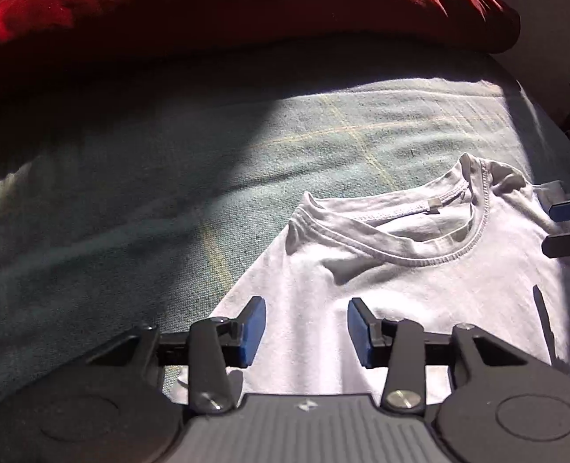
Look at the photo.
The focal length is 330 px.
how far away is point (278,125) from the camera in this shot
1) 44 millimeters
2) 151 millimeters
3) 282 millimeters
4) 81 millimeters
3) 282 millimeters

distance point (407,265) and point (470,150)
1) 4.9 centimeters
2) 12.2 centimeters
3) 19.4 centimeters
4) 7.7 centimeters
3) 19.4 centimeters

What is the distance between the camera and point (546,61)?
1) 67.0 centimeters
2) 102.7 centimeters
2) 102.7 centimeters

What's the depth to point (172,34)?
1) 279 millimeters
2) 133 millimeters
1) 279 millimeters

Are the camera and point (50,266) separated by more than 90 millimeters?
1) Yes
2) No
1) Yes

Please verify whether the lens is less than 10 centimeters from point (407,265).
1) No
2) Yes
1) No

